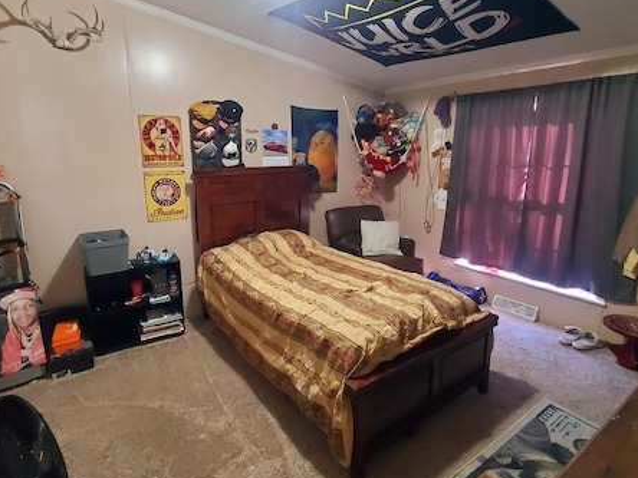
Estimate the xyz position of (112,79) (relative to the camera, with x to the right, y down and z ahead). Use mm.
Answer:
(-1550, -1211, 2522)

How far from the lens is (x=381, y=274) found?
8.28 feet

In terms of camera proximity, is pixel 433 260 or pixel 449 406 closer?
pixel 449 406

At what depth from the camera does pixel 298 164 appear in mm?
3545

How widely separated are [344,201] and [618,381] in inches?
107

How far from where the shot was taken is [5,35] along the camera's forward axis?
213 cm

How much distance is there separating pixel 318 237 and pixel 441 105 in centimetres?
190

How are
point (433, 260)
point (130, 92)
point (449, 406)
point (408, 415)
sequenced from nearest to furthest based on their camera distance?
point (408, 415) < point (449, 406) < point (130, 92) < point (433, 260)

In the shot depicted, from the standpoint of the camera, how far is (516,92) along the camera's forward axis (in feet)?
9.64

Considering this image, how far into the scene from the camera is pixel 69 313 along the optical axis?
2.66 metres

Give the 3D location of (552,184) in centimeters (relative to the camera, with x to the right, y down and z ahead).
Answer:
(193, -47, 288)

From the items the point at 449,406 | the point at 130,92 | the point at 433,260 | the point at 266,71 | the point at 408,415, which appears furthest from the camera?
the point at 433,260

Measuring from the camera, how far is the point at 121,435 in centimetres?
195

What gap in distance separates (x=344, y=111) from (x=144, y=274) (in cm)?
256

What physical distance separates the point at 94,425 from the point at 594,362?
325 centimetres

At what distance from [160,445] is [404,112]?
3659 mm

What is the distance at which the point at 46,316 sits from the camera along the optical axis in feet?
8.45

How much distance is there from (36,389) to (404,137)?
3.68 meters

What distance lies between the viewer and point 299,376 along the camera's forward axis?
182 centimetres

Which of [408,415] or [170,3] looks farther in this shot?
[170,3]

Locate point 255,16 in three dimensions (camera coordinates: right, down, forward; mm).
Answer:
(-486, -1704, 2518)

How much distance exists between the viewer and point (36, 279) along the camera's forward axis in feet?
8.30
